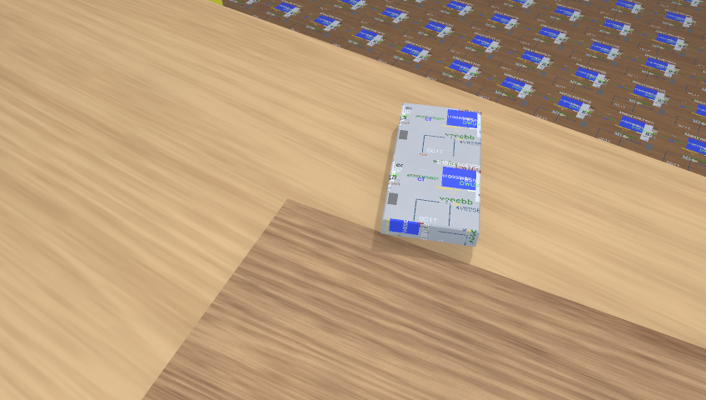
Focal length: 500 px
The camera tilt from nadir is 41°.
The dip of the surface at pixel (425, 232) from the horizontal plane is 90°.
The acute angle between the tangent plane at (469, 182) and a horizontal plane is 0°.
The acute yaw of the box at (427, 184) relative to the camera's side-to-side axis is 80°.
